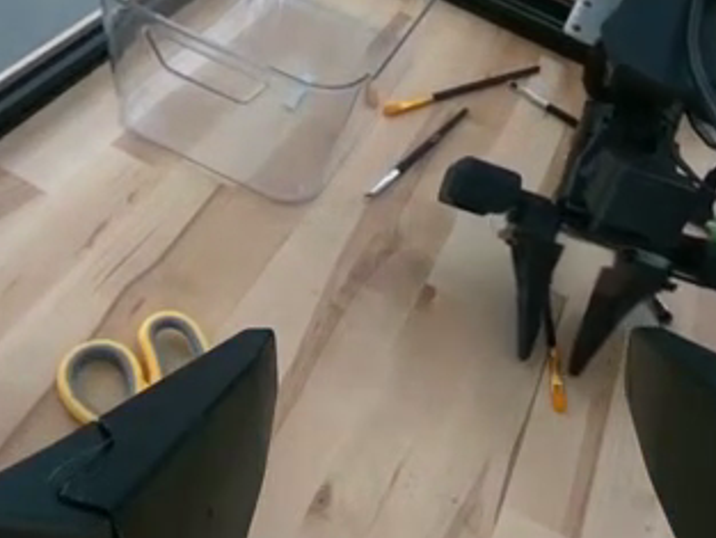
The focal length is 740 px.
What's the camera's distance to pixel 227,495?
3.4 inches

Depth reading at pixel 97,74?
20.1 inches

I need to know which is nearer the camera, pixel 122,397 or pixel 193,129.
pixel 122,397

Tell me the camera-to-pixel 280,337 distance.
16.3 inches

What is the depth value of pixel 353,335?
16.8 inches

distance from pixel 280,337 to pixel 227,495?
13.0 inches

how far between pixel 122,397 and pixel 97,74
9.8 inches

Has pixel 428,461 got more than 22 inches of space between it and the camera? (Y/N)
N

